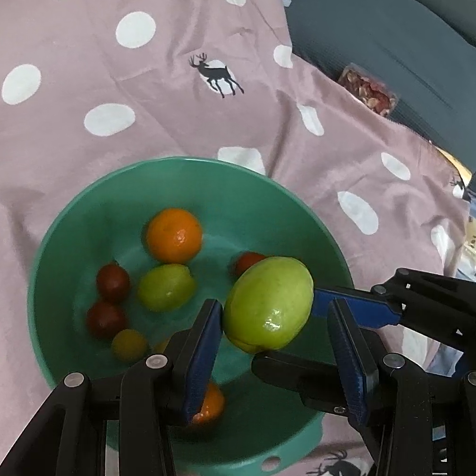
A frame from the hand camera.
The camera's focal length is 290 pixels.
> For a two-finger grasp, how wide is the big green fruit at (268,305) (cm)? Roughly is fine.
From the image, the width of the big green fruit at (268,305) is estimated at 3 cm.
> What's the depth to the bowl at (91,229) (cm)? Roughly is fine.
In this image, the depth of the bowl at (91,229) is roughly 18 cm.
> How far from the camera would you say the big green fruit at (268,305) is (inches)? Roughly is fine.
The big green fruit at (268,305) has a depth from the camera of 4 in.
